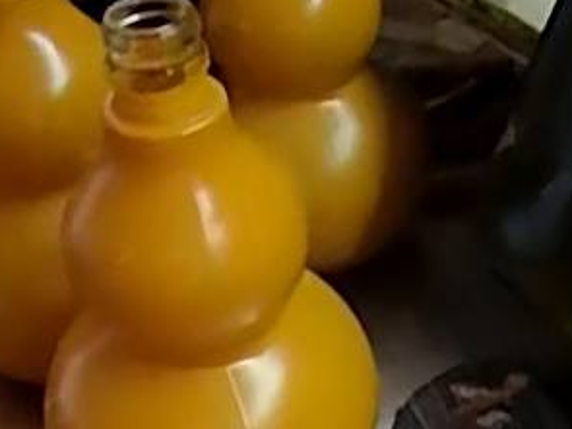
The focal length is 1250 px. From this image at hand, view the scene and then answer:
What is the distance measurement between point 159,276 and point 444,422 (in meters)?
0.147

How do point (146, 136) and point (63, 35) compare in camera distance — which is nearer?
point (146, 136)

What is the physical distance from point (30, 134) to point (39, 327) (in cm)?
6.9

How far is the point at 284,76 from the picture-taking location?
475 millimetres

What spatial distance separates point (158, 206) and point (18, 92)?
12.1 cm

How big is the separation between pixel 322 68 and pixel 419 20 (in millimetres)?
217

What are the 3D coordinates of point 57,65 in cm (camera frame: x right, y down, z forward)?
(-7.7, -5.0, 42.1)

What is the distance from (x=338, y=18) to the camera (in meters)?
0.470

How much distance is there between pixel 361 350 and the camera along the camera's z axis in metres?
0.388

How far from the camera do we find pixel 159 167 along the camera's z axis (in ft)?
1.057

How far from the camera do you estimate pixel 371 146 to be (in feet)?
1.649

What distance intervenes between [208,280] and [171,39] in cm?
6.6

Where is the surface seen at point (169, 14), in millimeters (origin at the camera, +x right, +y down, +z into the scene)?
(-30, -52, 323)

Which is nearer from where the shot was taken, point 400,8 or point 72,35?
point 72,35

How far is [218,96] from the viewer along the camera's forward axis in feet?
1.087

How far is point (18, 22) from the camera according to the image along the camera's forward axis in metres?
0.410

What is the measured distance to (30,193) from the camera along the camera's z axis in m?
0.431

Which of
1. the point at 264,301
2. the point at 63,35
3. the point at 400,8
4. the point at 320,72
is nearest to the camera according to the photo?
the point at 264,301

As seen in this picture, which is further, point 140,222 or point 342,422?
point 342,422

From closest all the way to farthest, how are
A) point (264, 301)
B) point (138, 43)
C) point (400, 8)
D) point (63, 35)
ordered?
point (138, 43), point (264, 301), point (63, 35), point (400, 8)

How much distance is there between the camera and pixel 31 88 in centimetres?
42.1

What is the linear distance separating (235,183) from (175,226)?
0.067 feet

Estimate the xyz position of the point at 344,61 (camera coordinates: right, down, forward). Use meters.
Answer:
(0.022, -0.059, 0.482)
